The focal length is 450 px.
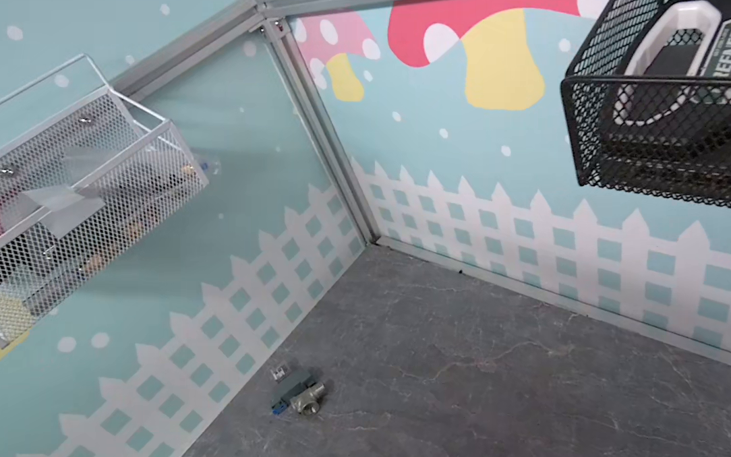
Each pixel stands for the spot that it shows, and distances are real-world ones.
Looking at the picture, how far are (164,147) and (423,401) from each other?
0.42m

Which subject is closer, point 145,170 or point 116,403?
point 145,170

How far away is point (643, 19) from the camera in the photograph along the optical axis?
1.030 ft

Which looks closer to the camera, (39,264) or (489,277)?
(39,264)

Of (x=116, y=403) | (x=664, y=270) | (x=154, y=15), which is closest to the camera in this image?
(x=664, y=270)

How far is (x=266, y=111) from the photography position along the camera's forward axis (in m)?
0.76

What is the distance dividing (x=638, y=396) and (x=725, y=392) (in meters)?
0.09

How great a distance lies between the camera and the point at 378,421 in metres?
0.60

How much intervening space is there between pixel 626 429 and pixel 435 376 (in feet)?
0.81

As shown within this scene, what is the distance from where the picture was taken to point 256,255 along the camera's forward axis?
790 millimetres

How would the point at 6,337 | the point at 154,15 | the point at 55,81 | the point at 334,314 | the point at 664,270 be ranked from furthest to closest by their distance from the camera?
the point at 334,314 > the point at 154,15 > the point at 55,81 > the point at 664,270 > the point at 6,337

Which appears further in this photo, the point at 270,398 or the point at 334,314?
the point at 334,314

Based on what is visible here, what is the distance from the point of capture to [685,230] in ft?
1.51

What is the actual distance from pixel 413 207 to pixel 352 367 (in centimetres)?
27.6

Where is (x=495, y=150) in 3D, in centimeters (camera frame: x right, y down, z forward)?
(17.0, -9.2, 58.7)

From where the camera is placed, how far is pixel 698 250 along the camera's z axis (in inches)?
18.22

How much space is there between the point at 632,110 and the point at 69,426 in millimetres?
746

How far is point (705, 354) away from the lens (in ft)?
1.66

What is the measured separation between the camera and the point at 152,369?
69.9 centimetres

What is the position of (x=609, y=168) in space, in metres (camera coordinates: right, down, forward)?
(0.162, -0.036, 0.291)

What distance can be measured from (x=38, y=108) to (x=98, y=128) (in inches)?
2.39

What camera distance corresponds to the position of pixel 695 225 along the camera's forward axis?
0.45m

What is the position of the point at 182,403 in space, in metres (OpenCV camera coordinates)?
(-0.295, 0.269, 0.743)
